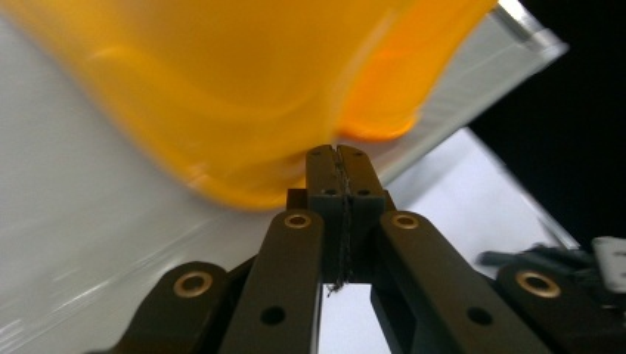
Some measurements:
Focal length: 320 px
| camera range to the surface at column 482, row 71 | 22.4 centimeters |
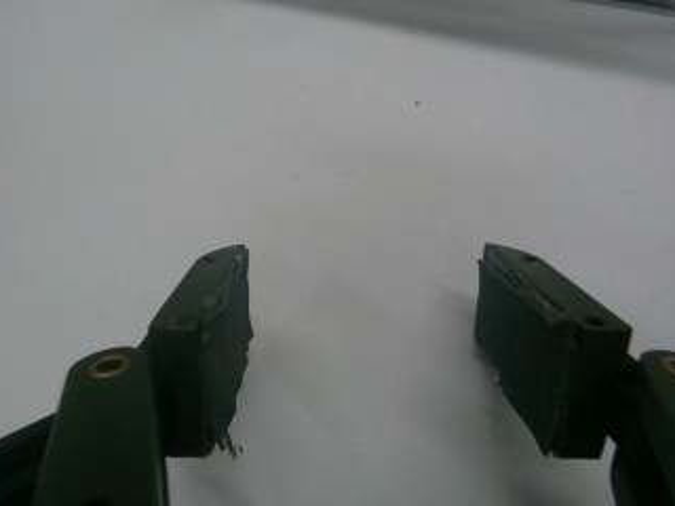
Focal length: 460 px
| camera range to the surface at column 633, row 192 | 12.8 centimeters |
